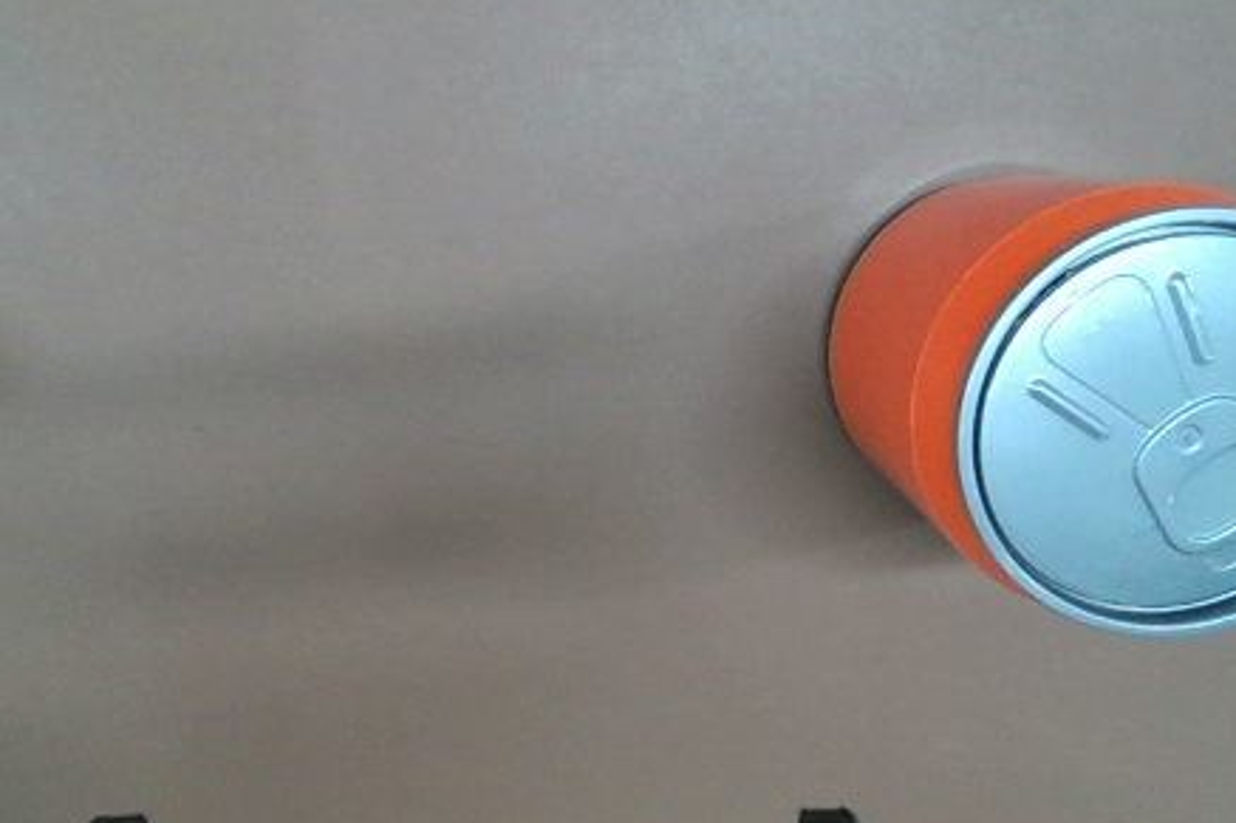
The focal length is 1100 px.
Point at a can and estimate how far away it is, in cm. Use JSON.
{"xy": [1138, 388], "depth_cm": 40.0}
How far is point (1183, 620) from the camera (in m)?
0.423
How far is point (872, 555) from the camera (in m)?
0.635
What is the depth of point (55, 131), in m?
0.601
